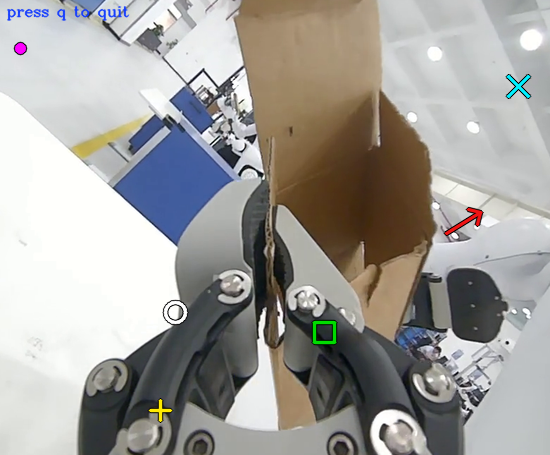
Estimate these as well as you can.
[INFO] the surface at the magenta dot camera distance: 2.44 m
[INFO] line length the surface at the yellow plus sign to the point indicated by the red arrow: 6.59 m
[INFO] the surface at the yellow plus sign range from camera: 0.06 m
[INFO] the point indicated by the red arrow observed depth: 5.64 m
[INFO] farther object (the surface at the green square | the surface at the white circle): the surface at the white circle
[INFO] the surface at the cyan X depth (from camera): 4.03 m
